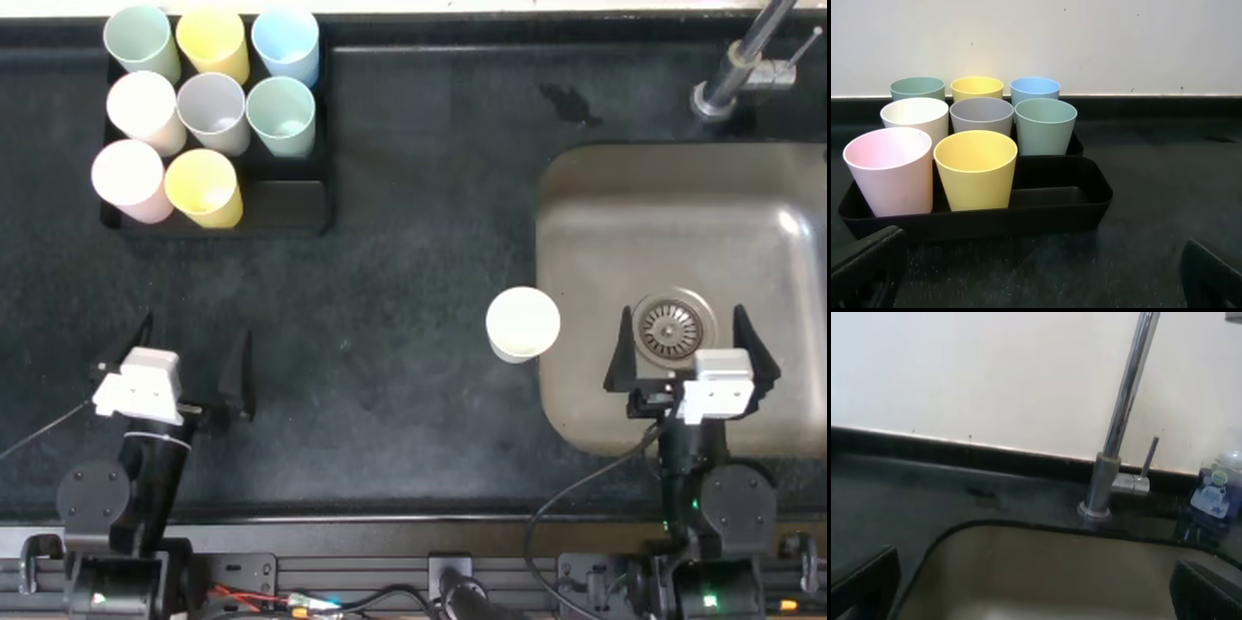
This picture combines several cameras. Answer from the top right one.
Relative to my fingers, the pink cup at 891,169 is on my left.
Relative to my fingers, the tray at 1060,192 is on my right.
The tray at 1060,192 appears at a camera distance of 0.349 metres.
